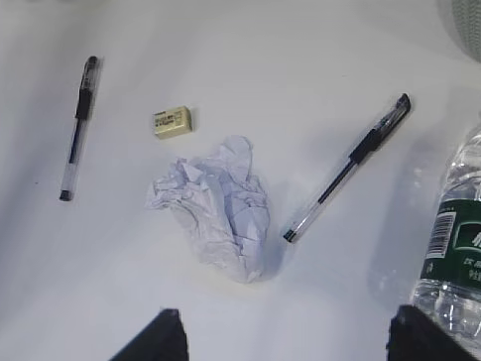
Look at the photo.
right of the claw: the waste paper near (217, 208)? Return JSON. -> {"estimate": false}
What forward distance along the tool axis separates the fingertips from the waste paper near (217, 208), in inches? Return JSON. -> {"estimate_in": 8.7}
